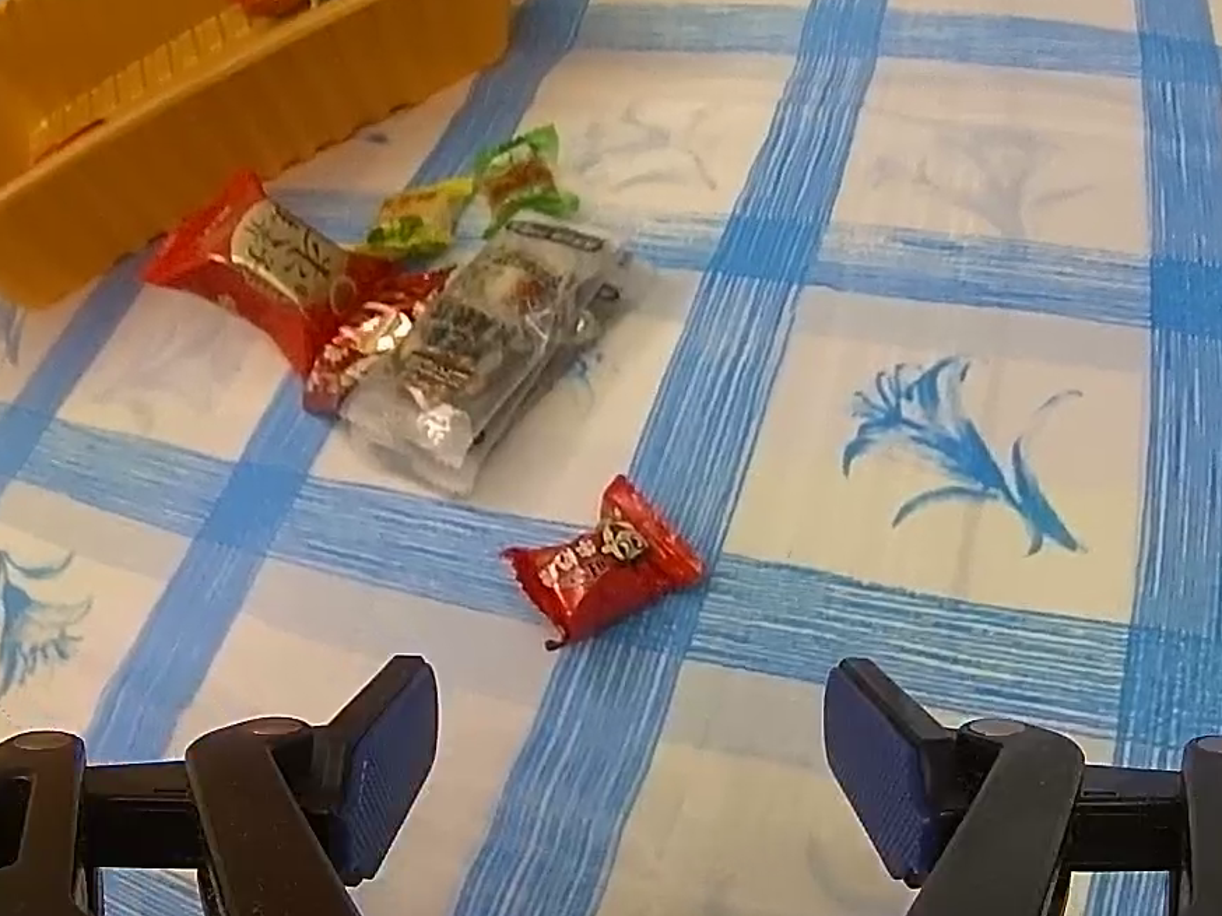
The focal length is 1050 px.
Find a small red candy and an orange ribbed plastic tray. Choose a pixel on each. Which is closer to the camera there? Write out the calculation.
Small red candy: at (629, 562), depth ≈ 22.6 cm
Orange ribbed plastic tray: at (132, 45), depth ≈ 44.9 cm
Comparison: 22.6 < 44.9
Answer: small red candy
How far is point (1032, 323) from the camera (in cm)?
25.8
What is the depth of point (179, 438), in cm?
29.9
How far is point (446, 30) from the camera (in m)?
0.35
